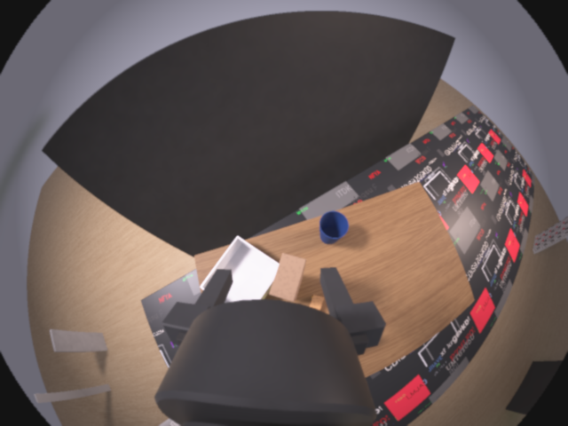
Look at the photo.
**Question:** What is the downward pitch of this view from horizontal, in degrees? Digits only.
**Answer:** 64

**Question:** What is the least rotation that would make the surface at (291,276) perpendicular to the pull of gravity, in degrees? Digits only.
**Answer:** 0

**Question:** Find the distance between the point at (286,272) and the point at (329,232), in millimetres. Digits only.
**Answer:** 233

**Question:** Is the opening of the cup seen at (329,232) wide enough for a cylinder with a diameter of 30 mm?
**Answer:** Yes

